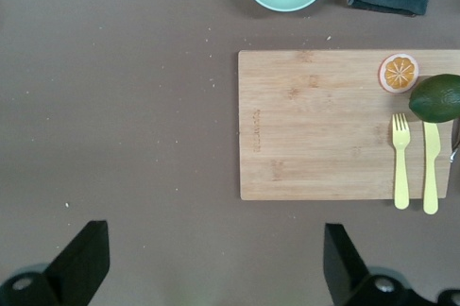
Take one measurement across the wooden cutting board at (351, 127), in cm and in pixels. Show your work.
True size ≈ 23.6 cm
Edges: (351, 50), (351, 198)
Size in the image = 198 - 50 = 148 px
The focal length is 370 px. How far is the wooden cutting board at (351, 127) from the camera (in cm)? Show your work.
Distance from the camera = focal length × true size / size in the image = 370 × 23.6 / 148 = 59.0 cm
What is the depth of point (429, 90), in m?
0.490
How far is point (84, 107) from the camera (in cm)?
56.8
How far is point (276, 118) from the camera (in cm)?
55.3
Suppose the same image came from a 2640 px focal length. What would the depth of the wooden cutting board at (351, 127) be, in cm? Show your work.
Distance from the camera = focal length × true size / size in the image = 2640 × 23.6 / 148 = 421.0 cm
